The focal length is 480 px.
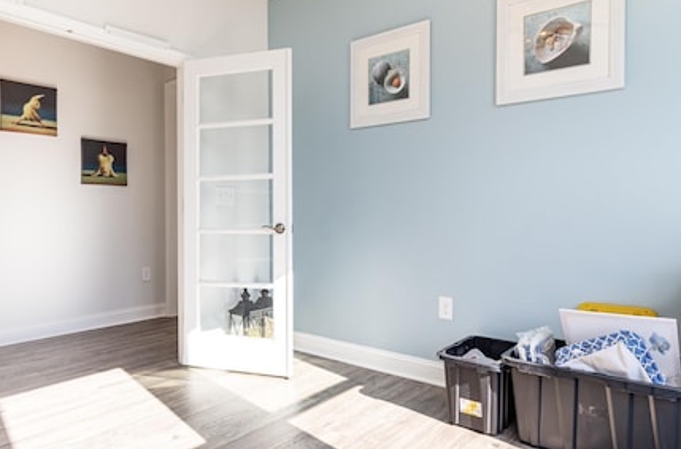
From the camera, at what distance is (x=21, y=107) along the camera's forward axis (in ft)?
11.6

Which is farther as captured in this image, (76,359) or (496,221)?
(76,359)

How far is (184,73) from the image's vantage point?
299 centimetres

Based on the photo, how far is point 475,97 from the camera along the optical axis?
2.58 metres

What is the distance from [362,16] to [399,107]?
67cm

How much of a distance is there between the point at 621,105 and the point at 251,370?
7.69 feet

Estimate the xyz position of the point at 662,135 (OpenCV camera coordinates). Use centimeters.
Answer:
(134, -37, 207)

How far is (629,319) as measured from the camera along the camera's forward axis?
76.7 inches

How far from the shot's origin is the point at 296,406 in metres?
2.41

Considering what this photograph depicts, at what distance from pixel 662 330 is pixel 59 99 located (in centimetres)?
418

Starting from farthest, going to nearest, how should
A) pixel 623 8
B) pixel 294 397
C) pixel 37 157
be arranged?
pixel 37 157 > pixel 294 397 > pixel 623 8

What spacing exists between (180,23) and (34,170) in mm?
1723

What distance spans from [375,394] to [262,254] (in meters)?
1.03

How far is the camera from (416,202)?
2.81 meters

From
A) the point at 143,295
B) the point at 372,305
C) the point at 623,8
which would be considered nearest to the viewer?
the point at 623,8

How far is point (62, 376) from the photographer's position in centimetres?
278

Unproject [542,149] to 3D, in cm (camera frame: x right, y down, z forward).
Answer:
(97, -36, 237)

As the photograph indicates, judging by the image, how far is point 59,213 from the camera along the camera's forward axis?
12.4 feet

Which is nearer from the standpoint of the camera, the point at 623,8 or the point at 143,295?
the point at 623,8

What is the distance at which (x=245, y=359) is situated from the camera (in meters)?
2.88

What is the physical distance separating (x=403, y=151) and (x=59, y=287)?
2.93 m

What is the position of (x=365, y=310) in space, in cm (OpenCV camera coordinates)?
(16, 54, 305)

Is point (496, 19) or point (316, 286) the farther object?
point (316, 286)
